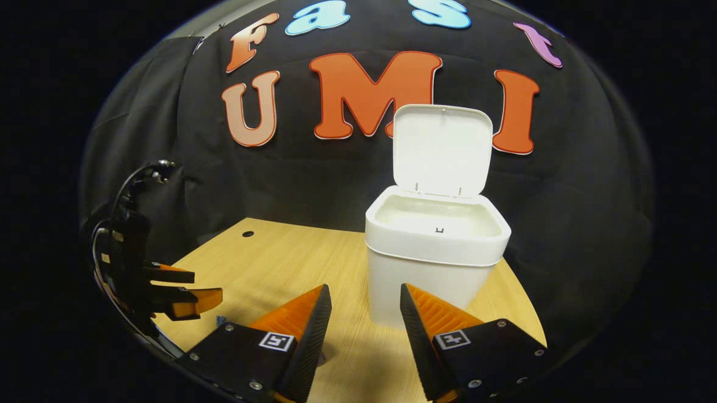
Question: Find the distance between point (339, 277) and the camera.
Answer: Its depth is about 44.6 cm.

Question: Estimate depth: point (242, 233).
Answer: Maybe 64.0 cm.

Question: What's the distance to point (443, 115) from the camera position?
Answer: The depth is 28.9 cm.

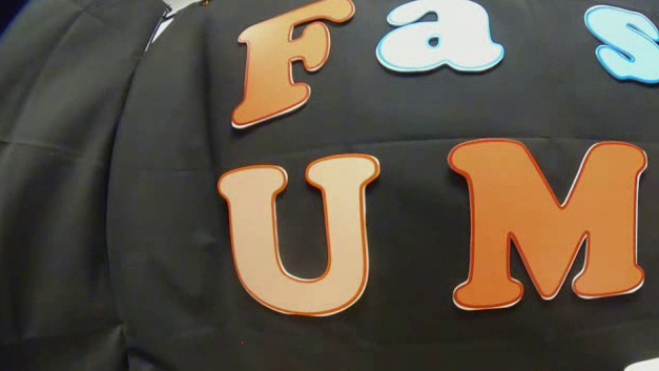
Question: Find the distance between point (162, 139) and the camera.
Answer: Its depth is about 68.1 cm.

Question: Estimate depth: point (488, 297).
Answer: Maybe 42.2 cm.

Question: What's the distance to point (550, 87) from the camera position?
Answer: The depth is 43.7 cm.

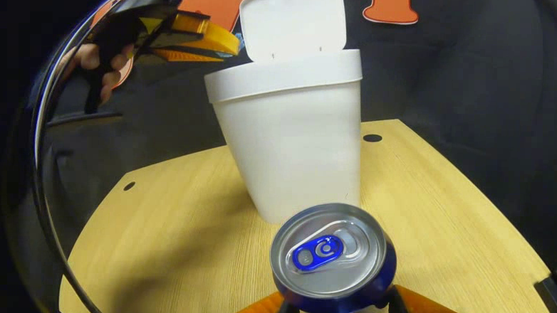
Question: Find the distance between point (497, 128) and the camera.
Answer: Its depth is about 43.0 cm.

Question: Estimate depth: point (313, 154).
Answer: Maybe 26.6 cm.

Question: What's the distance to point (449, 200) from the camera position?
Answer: The depth is 28.6 cm.

